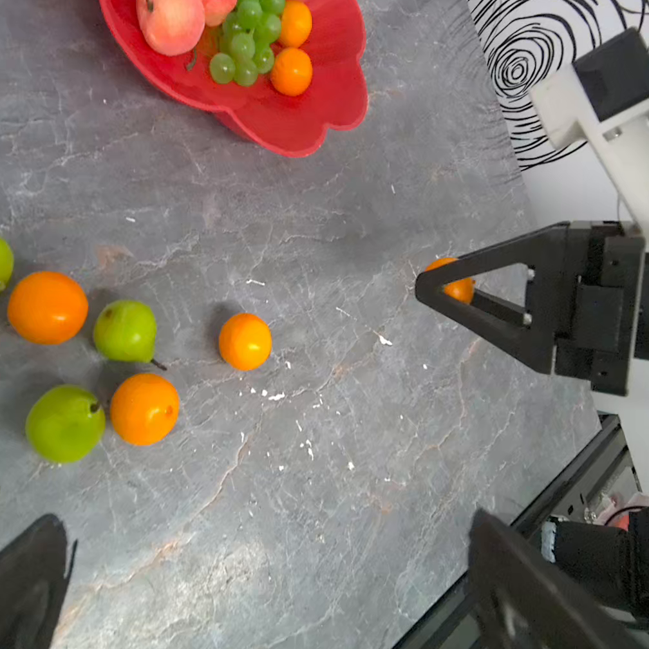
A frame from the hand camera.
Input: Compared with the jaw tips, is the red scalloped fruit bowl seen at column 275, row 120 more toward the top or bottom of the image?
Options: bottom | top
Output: top
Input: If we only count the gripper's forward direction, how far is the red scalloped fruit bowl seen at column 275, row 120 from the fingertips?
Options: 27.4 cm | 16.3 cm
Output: 27.4 cm
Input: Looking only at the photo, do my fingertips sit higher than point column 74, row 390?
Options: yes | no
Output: no
